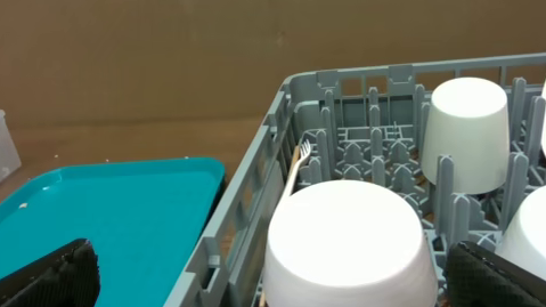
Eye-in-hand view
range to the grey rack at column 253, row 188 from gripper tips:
23 centimetres
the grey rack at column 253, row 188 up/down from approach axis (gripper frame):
down 12 centimetres
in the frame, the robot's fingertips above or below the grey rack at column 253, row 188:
below
